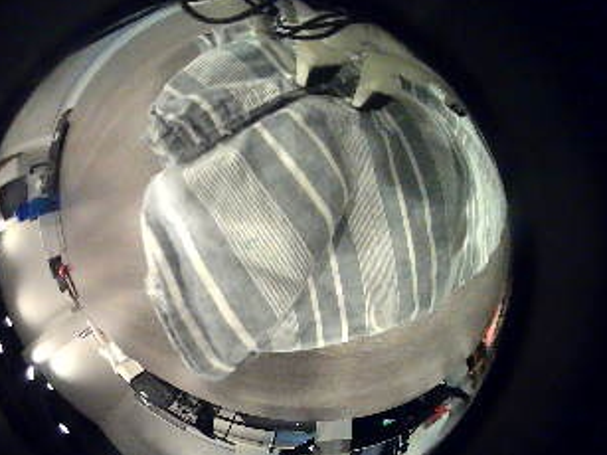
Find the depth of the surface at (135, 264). I'd say 8.4 cm.
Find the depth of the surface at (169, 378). I'd say 11.6 cm.
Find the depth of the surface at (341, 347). I'd say 10.3 cm.
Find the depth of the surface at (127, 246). I'd say 8.1 cm.
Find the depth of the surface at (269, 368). I'd say 10.5 cm.
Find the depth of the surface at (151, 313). I'd say 9.3 cm.
